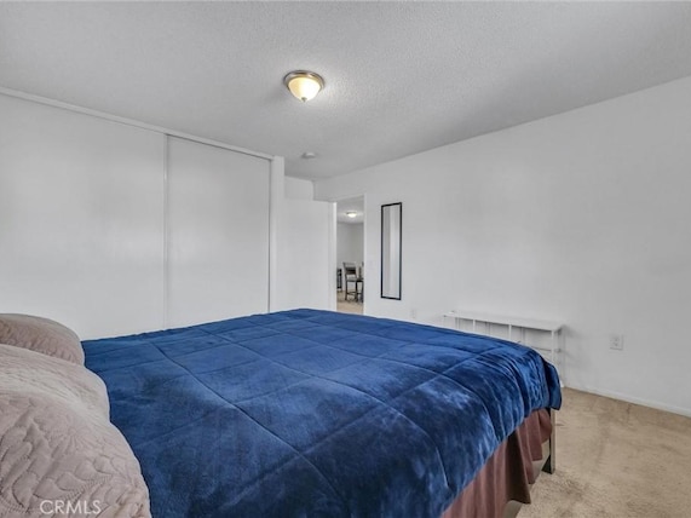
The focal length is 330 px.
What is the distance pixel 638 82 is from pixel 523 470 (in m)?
2.87

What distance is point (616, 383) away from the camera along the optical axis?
8.54ft

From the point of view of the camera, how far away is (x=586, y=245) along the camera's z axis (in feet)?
9.12

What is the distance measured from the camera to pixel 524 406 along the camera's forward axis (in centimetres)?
135

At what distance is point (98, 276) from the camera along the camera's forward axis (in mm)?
2966

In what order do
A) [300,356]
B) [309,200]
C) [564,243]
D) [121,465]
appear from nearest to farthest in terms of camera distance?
[121,465] < [300,356] < [564,243] < [309,200]

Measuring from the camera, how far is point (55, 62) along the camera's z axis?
2.26m

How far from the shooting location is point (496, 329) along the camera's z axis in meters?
3.32

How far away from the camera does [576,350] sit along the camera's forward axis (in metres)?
2.81

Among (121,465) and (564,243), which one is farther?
(564,243)

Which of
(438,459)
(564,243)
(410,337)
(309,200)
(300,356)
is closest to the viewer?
(438,459)

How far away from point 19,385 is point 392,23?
216 cm

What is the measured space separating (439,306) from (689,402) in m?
2.16

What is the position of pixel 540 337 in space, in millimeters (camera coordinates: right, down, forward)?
(1844, 737, 3017)

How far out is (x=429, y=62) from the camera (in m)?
2.17

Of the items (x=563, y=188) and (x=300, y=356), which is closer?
(x=300, y=356)

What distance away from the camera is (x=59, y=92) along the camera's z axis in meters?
2.65

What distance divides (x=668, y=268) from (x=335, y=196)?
4.04 meters

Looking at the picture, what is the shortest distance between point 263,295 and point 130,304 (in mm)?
1417

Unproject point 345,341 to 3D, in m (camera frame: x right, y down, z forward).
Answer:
(0.00, 0.43, 1.68)

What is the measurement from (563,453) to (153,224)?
376 centimetres

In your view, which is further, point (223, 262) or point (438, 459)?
point (223, 262)

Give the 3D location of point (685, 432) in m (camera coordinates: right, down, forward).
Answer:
(2.24, 1.14, 2.06)
